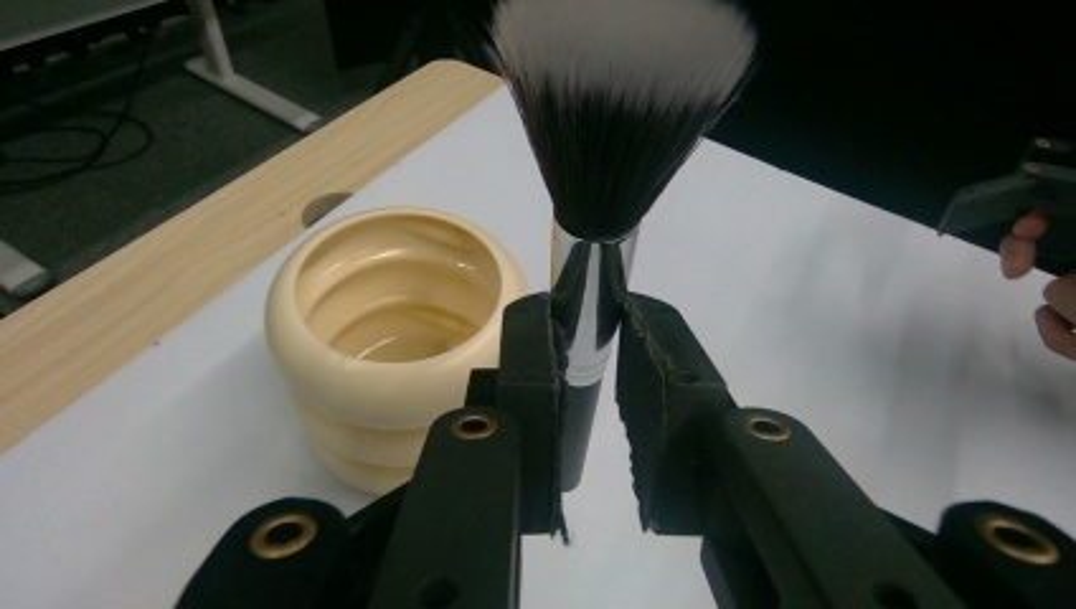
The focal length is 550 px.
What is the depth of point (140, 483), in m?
0.25
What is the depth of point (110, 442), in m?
0.26
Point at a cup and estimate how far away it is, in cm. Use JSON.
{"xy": [394, 288], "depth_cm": 27.1}
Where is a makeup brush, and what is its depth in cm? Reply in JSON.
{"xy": [623, 69], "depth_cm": 7.0}
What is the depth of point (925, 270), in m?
0.41
